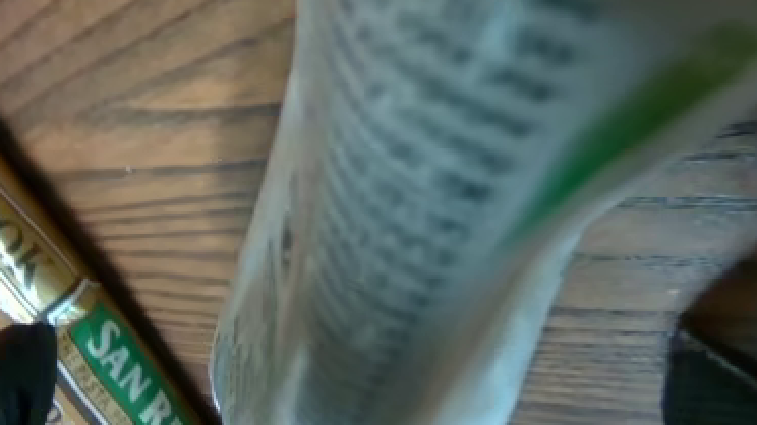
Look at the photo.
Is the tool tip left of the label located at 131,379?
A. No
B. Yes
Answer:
A
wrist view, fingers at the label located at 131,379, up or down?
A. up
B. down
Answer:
B
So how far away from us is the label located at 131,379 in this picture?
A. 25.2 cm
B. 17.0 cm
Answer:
B
